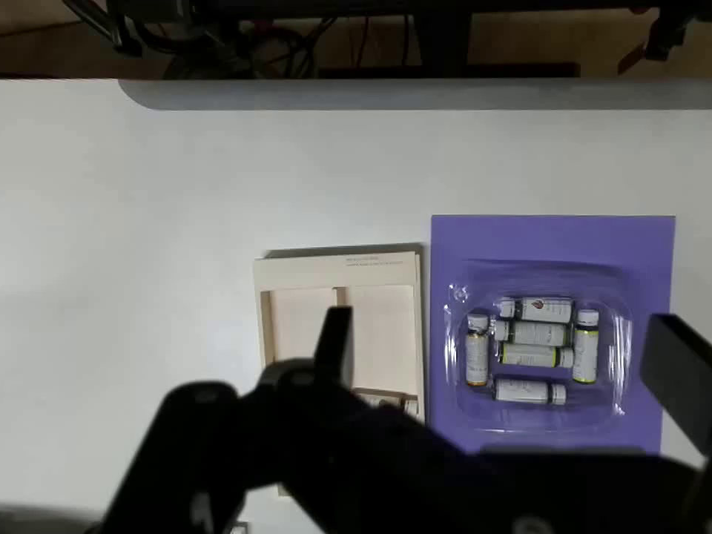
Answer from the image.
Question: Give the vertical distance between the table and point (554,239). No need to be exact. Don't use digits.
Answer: Zero inches

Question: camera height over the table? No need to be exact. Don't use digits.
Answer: Twenty-four inches

